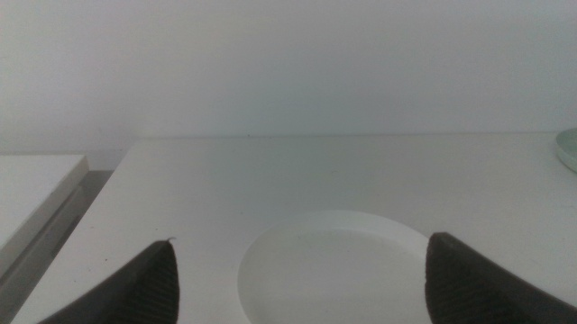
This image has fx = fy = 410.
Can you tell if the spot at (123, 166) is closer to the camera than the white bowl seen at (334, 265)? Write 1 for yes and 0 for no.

0

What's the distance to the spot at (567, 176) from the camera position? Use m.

0.533m

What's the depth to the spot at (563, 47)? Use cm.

60.3cm

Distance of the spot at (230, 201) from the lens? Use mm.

484mm

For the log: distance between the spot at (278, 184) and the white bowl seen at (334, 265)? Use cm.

15.9cm

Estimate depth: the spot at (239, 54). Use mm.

588mm

